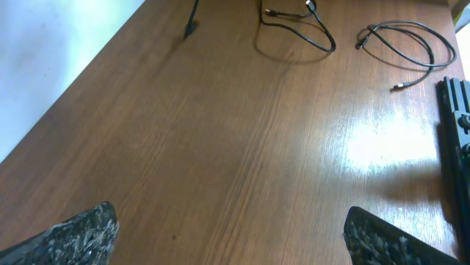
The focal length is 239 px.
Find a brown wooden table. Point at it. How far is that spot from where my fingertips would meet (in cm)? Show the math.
Where the fingertips would meet: at (233, 217), depth ≈ 9.5 cm
Brown wooden table: at (220, 147), depth ≈ 42.7 cm
Ahead = object depth − fingertip depth = 42.7 − 9.5 = 33.2 cm
Right of the fingertips ≈ -2.7 cm
Down from the fingertips ≈ -0.8 cm
Total distance = √(ahead² + right² + down²) = √(33.2² + (-2.7)² + (-0.8)²) = 33.3 cm
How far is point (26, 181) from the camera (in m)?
0.39
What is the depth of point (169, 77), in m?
0.51
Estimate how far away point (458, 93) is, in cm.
48.0
